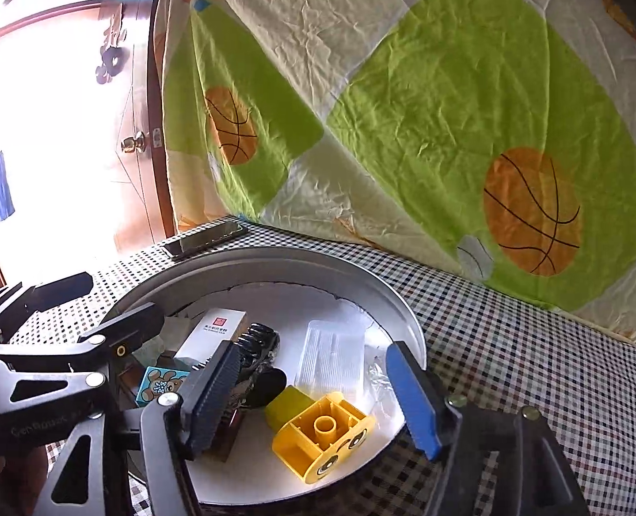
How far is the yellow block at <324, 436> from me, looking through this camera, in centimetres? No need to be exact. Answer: around 13 cm
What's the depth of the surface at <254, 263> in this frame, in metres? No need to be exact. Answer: around 0.31 m
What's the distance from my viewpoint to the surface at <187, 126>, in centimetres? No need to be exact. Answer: around 52 cm
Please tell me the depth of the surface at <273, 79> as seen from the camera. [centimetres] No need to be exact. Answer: around 38 cm
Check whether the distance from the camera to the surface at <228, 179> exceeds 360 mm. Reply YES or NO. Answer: YES
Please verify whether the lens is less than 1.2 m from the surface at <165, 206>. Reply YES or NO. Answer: YES
